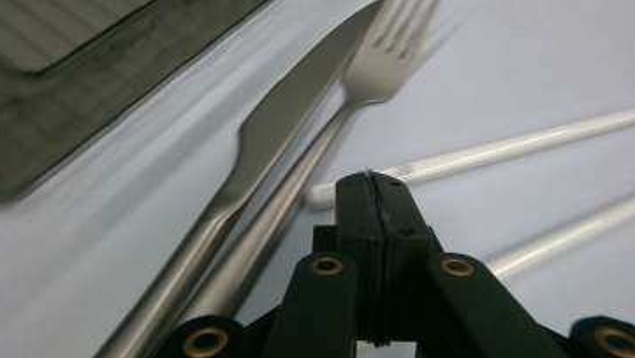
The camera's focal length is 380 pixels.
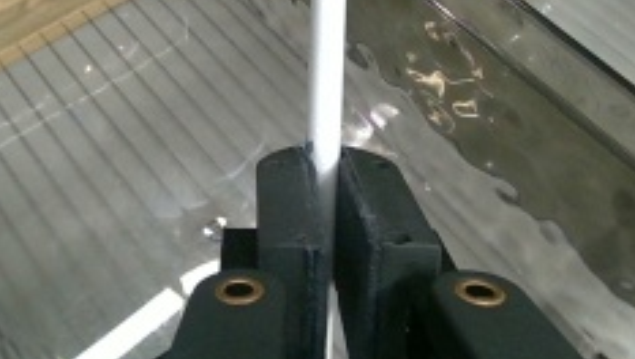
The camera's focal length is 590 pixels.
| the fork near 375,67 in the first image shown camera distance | 0.157 m |
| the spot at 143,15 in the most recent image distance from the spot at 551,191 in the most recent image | 0.179 m |
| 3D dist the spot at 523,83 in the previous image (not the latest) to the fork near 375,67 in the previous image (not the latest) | 0.062 m |
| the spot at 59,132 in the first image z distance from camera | 0.128 m |
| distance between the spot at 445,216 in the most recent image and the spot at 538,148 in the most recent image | 0.054 m |
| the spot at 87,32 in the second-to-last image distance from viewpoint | 0.161 m |
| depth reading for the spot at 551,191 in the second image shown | 0.186 m |
